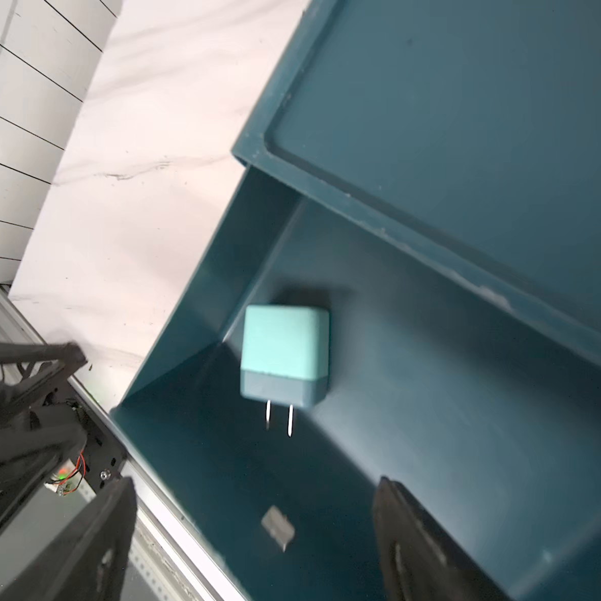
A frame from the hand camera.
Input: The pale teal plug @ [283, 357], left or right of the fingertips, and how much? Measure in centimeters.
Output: 1.2 centimeters to the right
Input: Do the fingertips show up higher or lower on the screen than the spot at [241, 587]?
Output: higher
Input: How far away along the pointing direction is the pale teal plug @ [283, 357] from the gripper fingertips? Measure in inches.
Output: ~3.0 inches
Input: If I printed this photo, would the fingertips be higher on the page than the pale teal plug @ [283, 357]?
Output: no
